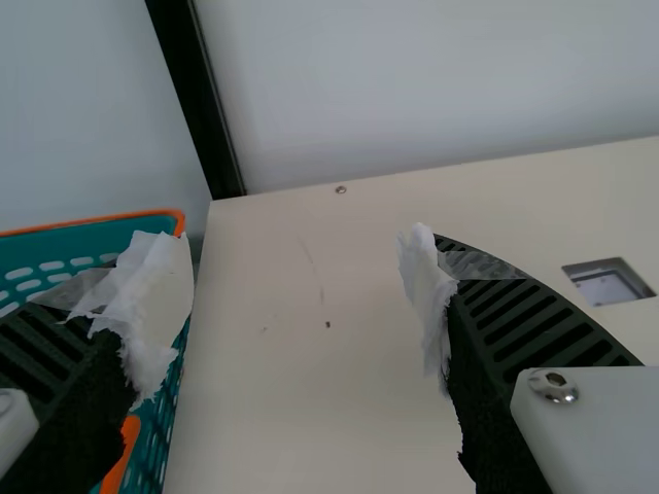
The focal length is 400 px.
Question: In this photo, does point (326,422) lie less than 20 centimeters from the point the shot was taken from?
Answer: no

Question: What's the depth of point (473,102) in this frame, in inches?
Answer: 19.0 inches

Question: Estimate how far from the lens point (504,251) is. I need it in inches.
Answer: 15.2 inches

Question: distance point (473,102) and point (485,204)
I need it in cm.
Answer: 13.5 centimeters

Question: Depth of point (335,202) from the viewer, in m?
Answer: 0.461 meters

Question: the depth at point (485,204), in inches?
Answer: 17.2 inches

